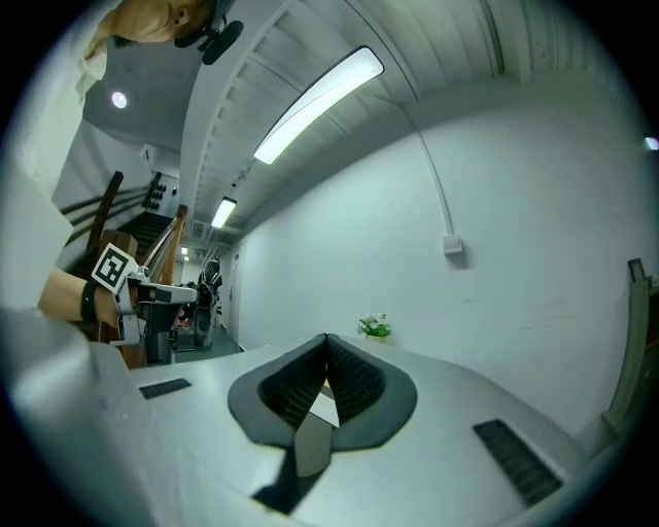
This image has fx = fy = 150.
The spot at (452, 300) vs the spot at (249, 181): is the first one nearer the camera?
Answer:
Yes.
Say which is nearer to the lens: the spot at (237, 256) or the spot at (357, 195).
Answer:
The spot at (357, 195).
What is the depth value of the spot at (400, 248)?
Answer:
0.83 m.
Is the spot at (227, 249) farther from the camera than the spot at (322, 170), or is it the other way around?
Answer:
The spot at (227, 249).
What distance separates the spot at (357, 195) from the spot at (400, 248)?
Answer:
0.54 m.
